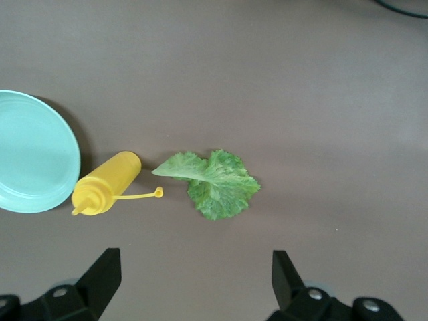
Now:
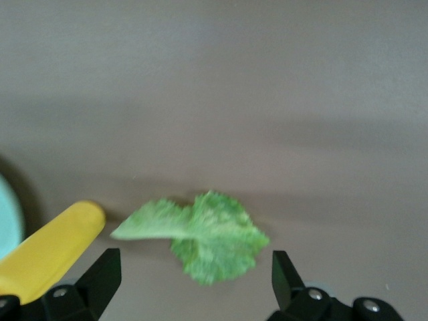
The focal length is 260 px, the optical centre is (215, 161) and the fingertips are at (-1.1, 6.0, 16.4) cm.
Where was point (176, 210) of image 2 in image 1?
[197, 160]
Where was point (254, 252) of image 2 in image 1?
[248, 197]
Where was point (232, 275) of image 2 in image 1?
[230, 213]
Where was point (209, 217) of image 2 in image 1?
[219, 168]
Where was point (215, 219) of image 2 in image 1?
[223, 170]
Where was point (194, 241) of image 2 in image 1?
[208, 183]
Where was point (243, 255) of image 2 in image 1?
[240, 198]
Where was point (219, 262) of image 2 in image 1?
[222, 203]
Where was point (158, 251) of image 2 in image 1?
[178, 193]
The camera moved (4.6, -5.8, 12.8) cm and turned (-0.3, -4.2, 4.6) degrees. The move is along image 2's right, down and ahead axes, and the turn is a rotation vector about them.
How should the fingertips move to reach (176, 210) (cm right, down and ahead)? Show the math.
Same point in image 1: (197, 160)
Lens distortion: small
With the camera's turn undone = (197, 160) rotated by (0.3, 4.2, -4.6) degrees = (216, 159)
Parallax in y = 159 - 210 = -51 px
Pixels from centre = 159 - 161 = -2 px
Depth = (focal length * move down - pixels from centre * move ahead) / parallax = (260 * (-5.8) - (-2) * 12.8) / (-51) = (-1508 - (-25.6)) / (-51) = -1482.4 / (-51) = 29.1 cm
Right of the camera = (x - centre x) * depth / focal length = (176 - 215) * 29.1 / 260 = -4.4 cm
Down from the camera = (y - centre y) * depth / focal length = (210 - 161) * 29.1 / 260 = 5.5 cm
From the fingertips = (right, down, depth) - fingertips = (-4.4, 5.5, 29.1) - (-1.1, 6.0, 16.4) = (-3.3, -0.5, 12.7) cm
Between the fingers? no
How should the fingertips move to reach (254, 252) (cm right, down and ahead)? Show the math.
Same point in image 1: (248, 197)
Lens distortion: small
With the camera's turn undone = (248, 197) rotated by (0.3, 4.2, -4.6) degrees = (270, 192)
Parallax in y = 192 - 252 = -60 px
Pixels from centre = 192 - 161 = 31 px
Depth = (focal length * move down - pixels from centre * move ahead) / parallax = (260 * (-5.8) - 31 * 12.8) / (-60) = (-1508 - 396.8) / (-60) = -1904.8 / (-60) = 31.7 cm
Right of the camera = (x - centre x) * depth / focal length = (254 - 215) * 31.7 / 260 = 4.8 cm
Down from the camera = (y - centre y) * depth / focal length = (252 - 161) * 31.7 / 260 = 11.1 cm
From the fingertips = (right, down, depth) - fingertips = (4.8, 11.1, 31.7) - (-1.1, 6.0, 16.4) = (5.9, 5.1, 15.3) cm
Between the fingers? no
